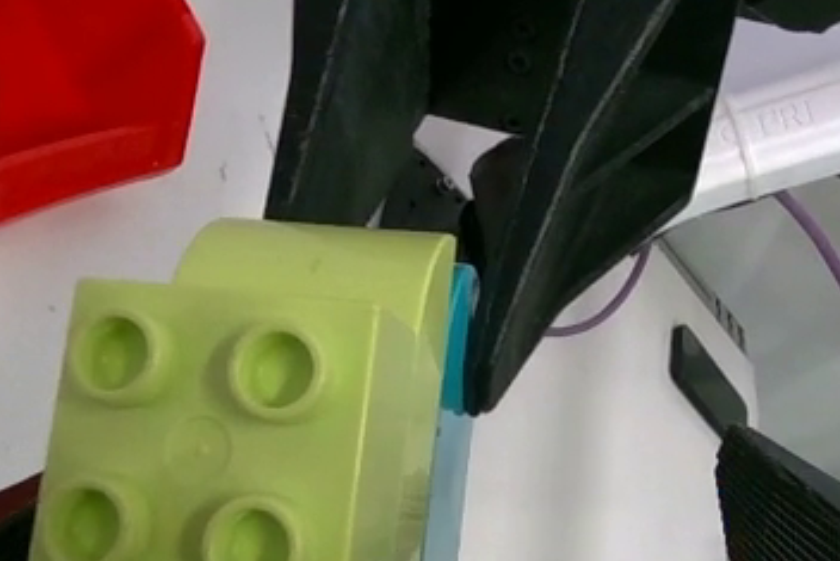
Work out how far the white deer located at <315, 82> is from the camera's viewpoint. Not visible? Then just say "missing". missing
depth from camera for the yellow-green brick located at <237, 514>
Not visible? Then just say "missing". 7.7 cm.
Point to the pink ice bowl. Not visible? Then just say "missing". missing
